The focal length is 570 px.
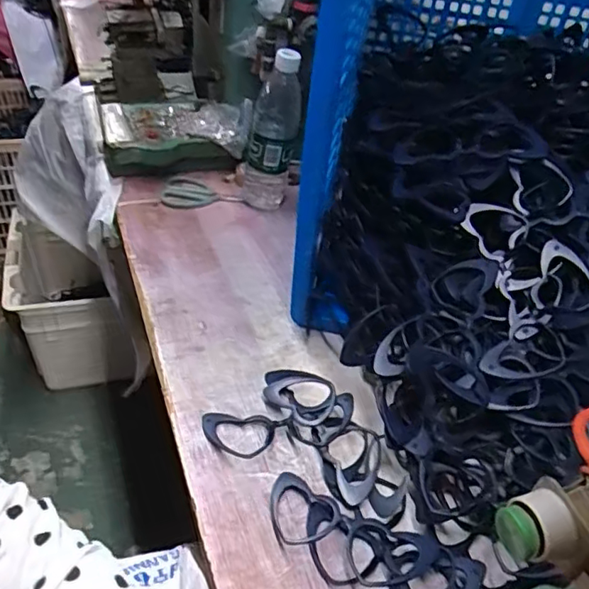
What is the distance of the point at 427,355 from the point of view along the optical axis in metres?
0.520

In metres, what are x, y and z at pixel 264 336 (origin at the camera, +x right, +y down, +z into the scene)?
(-0.036, 0.049, 0.670)

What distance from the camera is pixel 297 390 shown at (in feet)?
1.976

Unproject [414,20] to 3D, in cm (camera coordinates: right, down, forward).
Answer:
(17.5, -40.0, 82.6)

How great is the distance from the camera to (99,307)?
1.268 metres

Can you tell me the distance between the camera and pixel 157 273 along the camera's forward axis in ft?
2.413

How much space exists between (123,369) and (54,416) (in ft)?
0.656

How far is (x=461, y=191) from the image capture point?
60.9cm

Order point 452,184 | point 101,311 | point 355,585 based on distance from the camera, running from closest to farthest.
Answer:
point 355,585 < point 452,184 < point 101,311

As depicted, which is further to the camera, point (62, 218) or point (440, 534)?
point (62, 218)

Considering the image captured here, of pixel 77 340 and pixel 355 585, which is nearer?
pixel 355 585

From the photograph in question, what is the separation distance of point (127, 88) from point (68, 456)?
871 mm

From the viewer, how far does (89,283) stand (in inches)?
66.39

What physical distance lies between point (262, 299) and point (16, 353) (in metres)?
0.929

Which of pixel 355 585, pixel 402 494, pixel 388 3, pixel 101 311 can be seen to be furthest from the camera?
pixel 101 311

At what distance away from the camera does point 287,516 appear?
50.1cm

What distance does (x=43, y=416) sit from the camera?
55.95 inches

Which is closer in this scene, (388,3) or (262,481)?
(262,481)

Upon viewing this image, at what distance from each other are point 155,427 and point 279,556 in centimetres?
94.5

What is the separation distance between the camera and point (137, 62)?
38.10 inches

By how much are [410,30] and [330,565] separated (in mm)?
733

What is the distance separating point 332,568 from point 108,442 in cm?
103.0

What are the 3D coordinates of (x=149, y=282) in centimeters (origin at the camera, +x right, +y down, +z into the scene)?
(-18.5, -1.6, 72.1)
